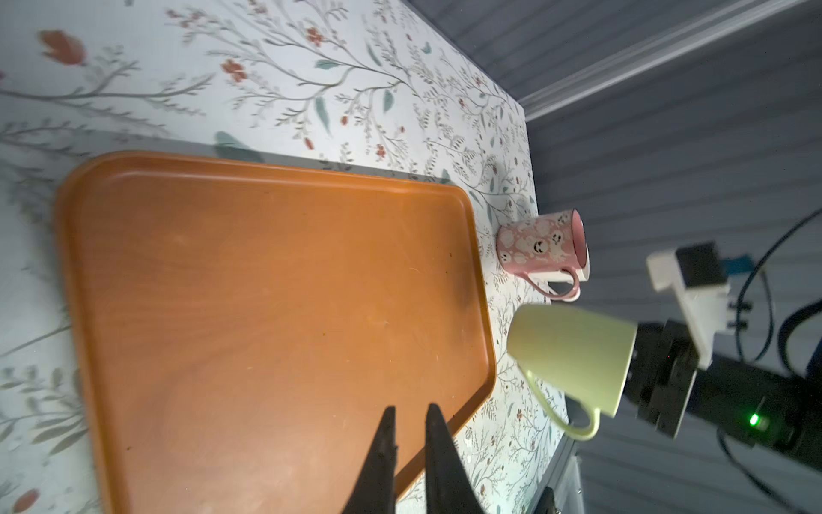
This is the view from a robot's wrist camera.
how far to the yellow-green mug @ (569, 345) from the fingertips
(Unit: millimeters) Something like 226 mm.
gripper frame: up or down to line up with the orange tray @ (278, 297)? It's down.
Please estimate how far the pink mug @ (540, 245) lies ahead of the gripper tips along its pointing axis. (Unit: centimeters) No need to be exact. Roughly 33 cm.
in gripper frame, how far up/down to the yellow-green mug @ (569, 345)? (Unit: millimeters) Move the gripper 100 mm down.
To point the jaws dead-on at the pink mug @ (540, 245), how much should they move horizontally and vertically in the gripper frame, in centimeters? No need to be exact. The gripper should go 20 cm right and 9 cm down.
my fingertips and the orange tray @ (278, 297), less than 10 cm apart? Nope
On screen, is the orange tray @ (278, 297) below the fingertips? Nope.
